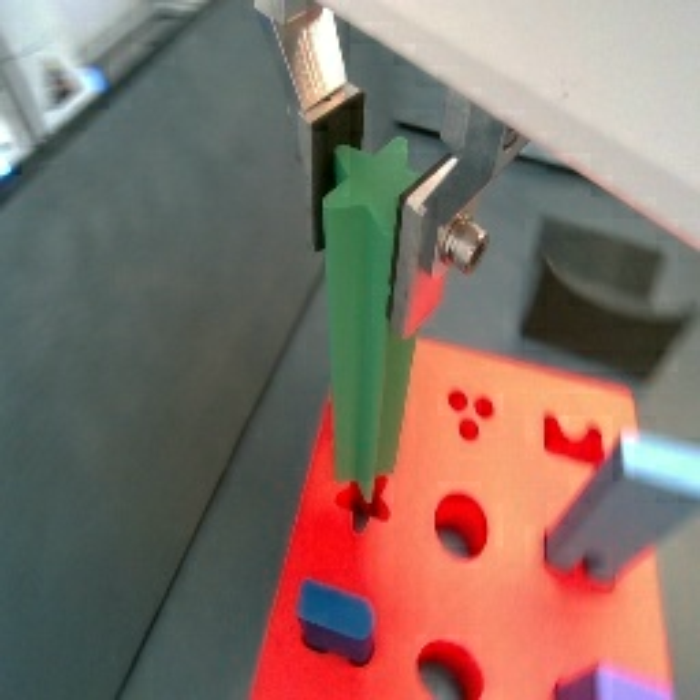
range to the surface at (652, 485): 19 centimeters.
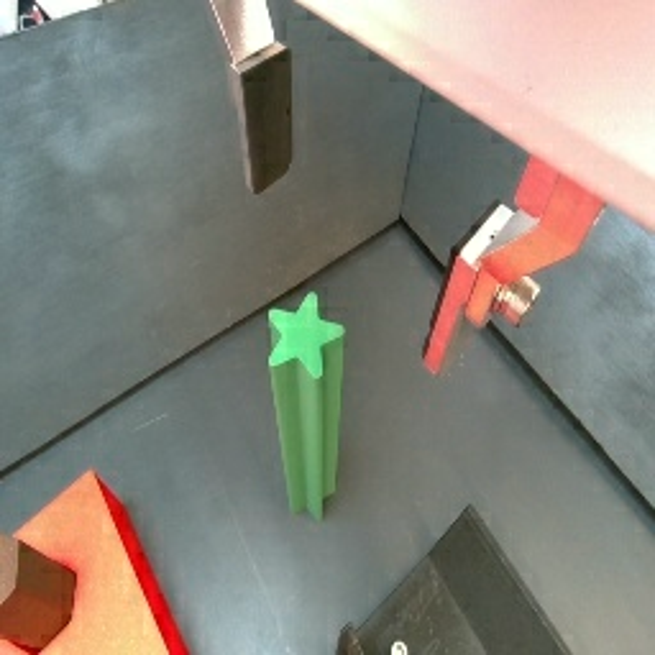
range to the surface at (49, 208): 29 centimeters.
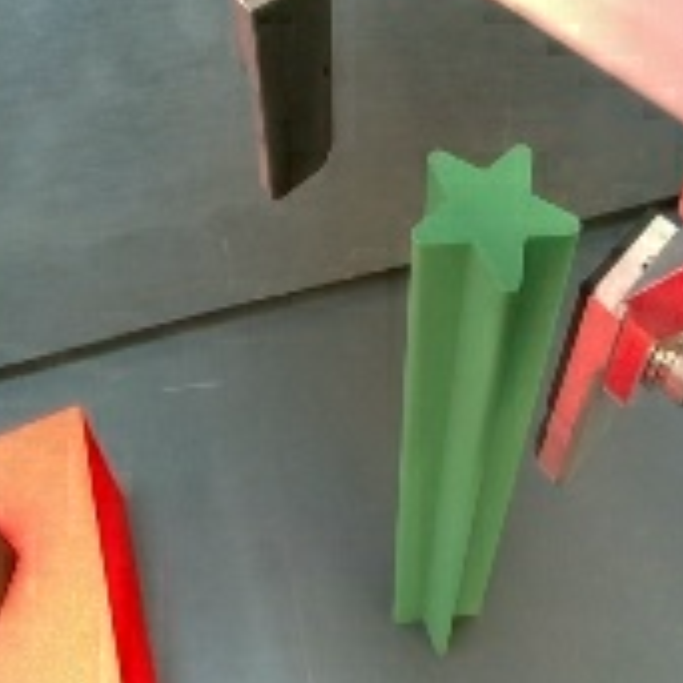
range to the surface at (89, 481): 22 centimeters.
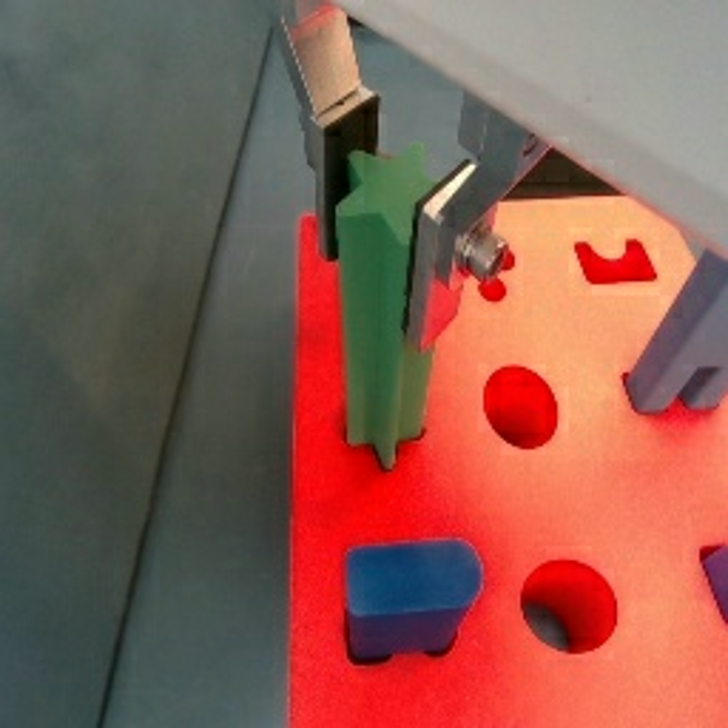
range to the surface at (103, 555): 21 centimeters.
